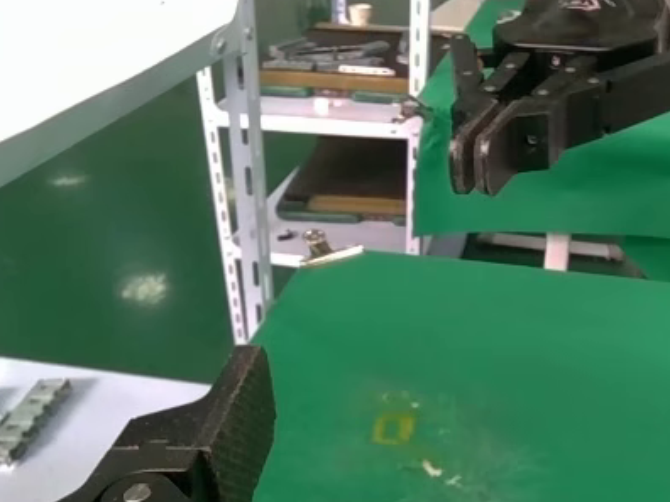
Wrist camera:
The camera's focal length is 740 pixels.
point <427, 463> depth (from camera): 0.5 m
point <181, 323> depth value: 2.0 m
point <117, 16> depth estimate: 0.6 m
real distance point <68, 296> to point <427, 463>: 1.8 m
